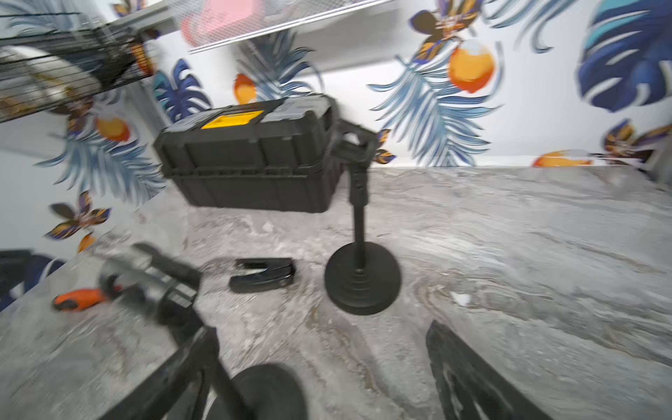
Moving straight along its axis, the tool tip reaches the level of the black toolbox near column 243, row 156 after 39 centimeters.
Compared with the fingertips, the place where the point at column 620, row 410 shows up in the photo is lower.
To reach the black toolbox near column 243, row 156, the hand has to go left.
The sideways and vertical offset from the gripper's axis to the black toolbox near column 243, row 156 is 17 centimeters to the left and 4 centimeters down.
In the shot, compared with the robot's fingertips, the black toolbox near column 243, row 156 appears higher.
